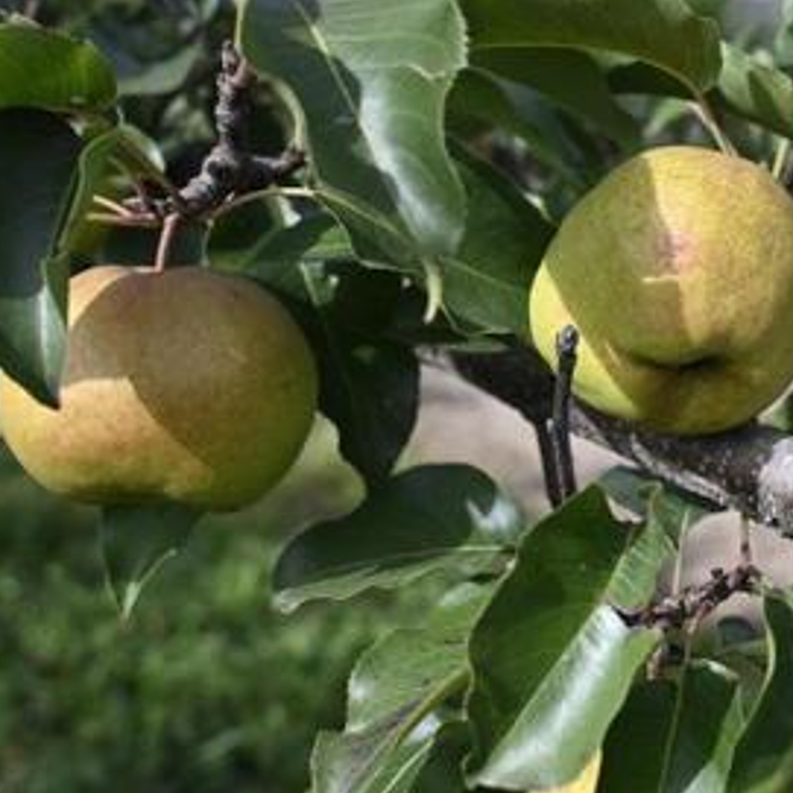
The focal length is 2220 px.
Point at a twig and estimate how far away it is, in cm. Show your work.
Position in the image: (563, 416)
Edge pixels: (557, 507), (569, 323)
Size in pixels = √((569 - 557)² + (507 - 323)²) = 184 px
Actual size ≈ 4.1 cm
Depth = focal length × actual size / size in pixels = 2220 × 4.1 / 184 = 49.5 cm
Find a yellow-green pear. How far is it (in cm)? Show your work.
Position in the image: (168, 393)
Edge pixels: (1, 425), (314, 361)
Size in pixels = √((314 - 1)² + (425 - 361)²) = 319 px
Actual size ≈ 7.0 cm
Depth = focal length × actual size / size in pixels = 2220 × 7.0 / 319 = 48.7 cm
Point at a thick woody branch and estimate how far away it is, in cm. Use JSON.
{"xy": [747, 469], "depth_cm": 48.1}
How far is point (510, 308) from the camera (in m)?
0.500
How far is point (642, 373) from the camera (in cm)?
46.8
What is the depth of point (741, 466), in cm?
48.3
